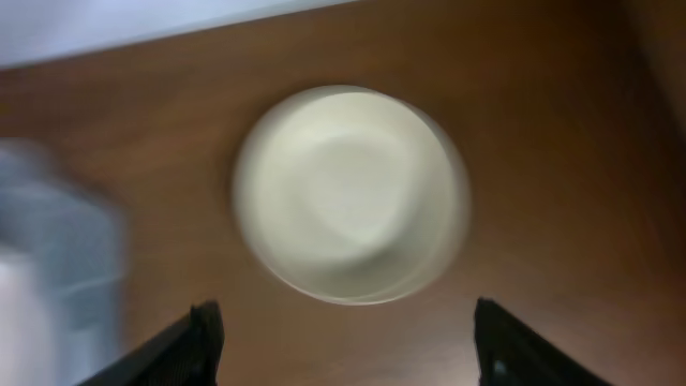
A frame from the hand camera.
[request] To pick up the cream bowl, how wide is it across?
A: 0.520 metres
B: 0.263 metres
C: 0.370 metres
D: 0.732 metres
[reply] B: 0.263 metres
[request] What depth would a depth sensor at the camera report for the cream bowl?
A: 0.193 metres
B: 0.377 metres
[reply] B: 0.377 metres
